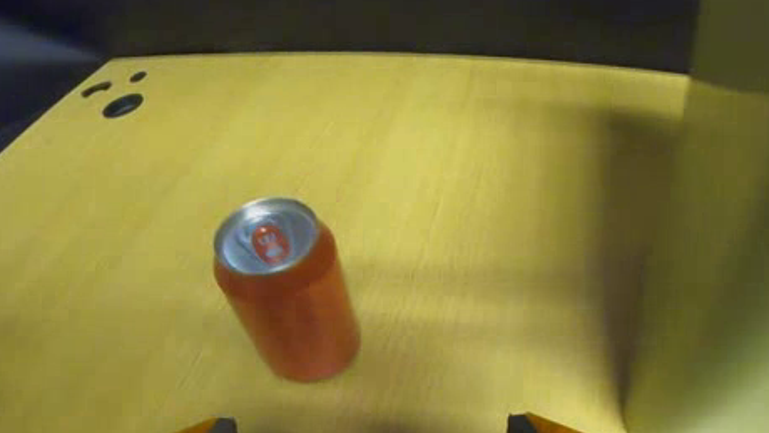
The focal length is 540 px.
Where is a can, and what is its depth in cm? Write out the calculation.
Pixel: (276, 258)
Edge pixels: (232, 305), (341, 275)
Span in the image = √((341 − 232)² + (305 − 275)²) = 113 px
True span ≈ 5.6 cm
Distance from the camera = focal length × true span ÷ span in the image = 540 × 5.6 ÷ 113 = 26.8 cm
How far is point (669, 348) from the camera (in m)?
0.20
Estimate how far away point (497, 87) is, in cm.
52.8
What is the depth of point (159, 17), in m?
0.62
